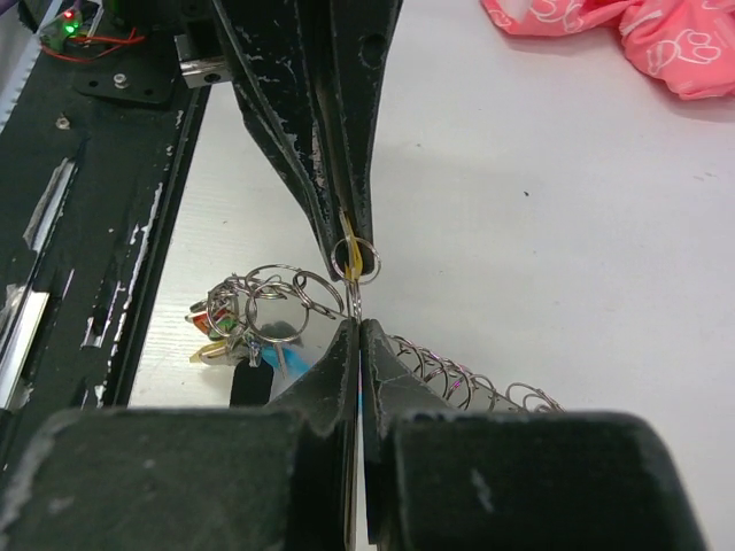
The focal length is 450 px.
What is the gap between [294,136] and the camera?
132 millimetres

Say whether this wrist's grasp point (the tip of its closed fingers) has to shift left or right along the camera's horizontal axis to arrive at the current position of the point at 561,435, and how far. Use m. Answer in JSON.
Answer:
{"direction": "right", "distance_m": 0.016}

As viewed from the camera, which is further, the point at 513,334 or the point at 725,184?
the point at 725,184

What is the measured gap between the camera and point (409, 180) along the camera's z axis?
356mm

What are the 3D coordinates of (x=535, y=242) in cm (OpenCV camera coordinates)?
(13.2, -2.7, 35.2)

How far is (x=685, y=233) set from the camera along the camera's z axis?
382mm

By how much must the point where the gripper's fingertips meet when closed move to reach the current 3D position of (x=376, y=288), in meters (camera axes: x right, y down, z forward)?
(0.008, -0.009, 0.164)

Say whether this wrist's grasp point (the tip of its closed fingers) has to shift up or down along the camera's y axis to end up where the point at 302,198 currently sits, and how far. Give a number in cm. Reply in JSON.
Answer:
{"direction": "up", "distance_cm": 4.5}

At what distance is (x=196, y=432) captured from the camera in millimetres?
33

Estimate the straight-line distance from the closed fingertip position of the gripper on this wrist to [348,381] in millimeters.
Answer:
57

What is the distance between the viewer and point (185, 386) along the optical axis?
0.27 metres

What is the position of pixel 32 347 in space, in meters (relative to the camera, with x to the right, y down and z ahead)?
(-0.197, 0.041, 0.261)

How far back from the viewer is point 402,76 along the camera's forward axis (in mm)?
403

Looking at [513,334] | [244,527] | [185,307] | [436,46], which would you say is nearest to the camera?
[244,527]

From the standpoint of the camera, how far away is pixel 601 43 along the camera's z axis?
470 millimetres

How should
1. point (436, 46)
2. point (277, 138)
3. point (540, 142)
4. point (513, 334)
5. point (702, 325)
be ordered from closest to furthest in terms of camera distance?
point (277, 138) < point (513, 334) < point (702, 325) < point (540, 142) < point (436, 46)

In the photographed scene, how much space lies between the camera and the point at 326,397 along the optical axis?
83 mm

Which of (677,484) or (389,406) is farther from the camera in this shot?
(389,406)

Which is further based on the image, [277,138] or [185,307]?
[185,307]

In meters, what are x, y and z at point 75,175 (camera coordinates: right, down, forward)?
(-0.203, -0.071, 0.308)

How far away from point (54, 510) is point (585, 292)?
36.3 centimetres

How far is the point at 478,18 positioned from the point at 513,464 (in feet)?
1.69

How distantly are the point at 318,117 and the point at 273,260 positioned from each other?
0.19 m

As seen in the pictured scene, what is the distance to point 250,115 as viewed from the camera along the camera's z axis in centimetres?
16.7

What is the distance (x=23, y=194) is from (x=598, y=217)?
430 mm

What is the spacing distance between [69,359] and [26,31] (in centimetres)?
27.9
